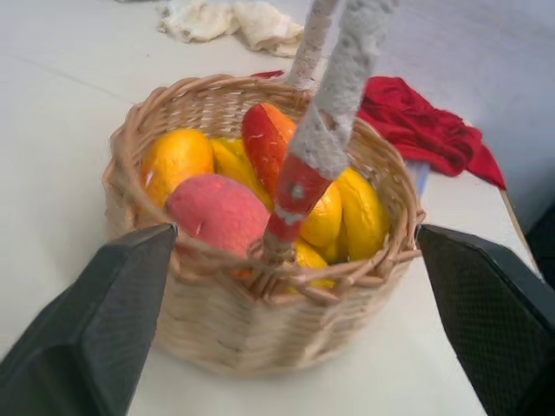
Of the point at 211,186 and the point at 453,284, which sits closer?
the point at 453,284

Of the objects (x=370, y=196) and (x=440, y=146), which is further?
(x=440, y=146)

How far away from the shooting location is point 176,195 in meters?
0.191

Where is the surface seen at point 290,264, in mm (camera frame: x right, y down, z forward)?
(7, 22, 131)

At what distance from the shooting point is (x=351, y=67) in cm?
8.7

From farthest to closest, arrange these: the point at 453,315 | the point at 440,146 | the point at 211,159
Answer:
the point at 440,146 > the point at 211,159 > the point at 453,315

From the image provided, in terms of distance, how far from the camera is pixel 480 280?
7.1 cm

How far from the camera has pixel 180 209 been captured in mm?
185

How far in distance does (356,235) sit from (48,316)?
193 mm

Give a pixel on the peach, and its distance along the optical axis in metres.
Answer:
(217, 213), 0.180 metres

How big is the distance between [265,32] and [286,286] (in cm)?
57.0

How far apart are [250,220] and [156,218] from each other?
0.171ft

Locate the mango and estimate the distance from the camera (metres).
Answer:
(269, 143), 0.237 metres

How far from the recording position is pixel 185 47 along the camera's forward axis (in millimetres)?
541

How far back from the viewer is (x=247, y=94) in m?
0.284

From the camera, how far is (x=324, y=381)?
215 mm

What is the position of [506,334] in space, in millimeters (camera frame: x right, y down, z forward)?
(44, 24, 63)

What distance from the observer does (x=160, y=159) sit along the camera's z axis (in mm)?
215
